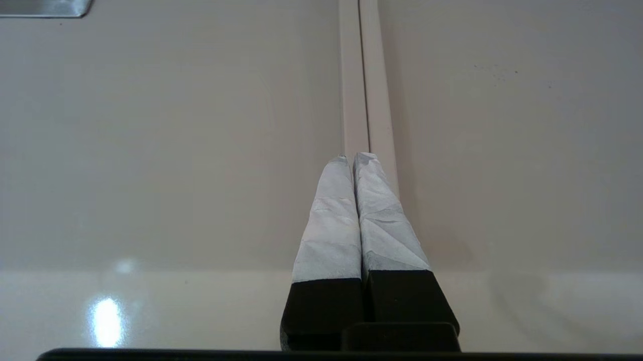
(1) So is the surface at (570, 64) further from the camera than 47 cm, would you say? Write 1 for yes and 0 for no.
Solution: 0
(2) At what distance from the camera does the surface at (244, 72) appear?
Solution: Approximately 20.1 cm.
(3) Give me the depth of the surface at (612, 344).
Solution: Approximately 14.6 cm.
(4) Between the surface at (110, 180) and the surface at (410, 162), how far is it?
Solution: Approximately 16.5 cm.
(5) Depth estimate for the surface at (110, 180), please.
Solution: Approximately 17.7 cm.
(6) Distance of the surface at (98, 339) from the lens?
Solution: Approximately 14.9 cm.
(7) How far does the surface at (612, 344) sit from the surface at (410, 133)?
Solution: Approximately 13.5 cm.
(8) how far away is the surface at (410, 133) from the camera in this shot
Solution: Approximately 18.5 cm.
